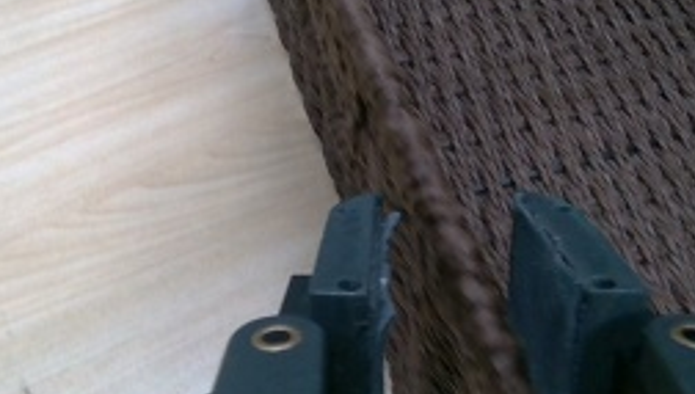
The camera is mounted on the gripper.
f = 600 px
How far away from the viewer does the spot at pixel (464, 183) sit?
Looks like 23cm.

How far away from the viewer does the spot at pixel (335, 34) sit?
Looks like 17cm.

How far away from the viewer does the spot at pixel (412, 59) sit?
Looks like 27cm.

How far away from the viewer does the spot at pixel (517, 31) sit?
Looks like 28cm.

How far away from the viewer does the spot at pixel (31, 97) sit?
Looks like 27cm.

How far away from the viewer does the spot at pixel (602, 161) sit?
Looks like 24cm.

